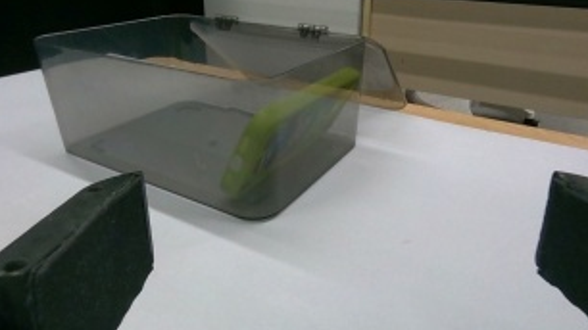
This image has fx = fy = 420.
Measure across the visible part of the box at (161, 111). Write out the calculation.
Real size ≈ 25.3 cm
Endpoints: (53, 101), (355, 129)
Apparent size = √((355 - 53)² + (129 - 101)²) = 303 px
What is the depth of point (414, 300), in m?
0.221
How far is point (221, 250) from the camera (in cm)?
25.5
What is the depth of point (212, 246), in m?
0.259
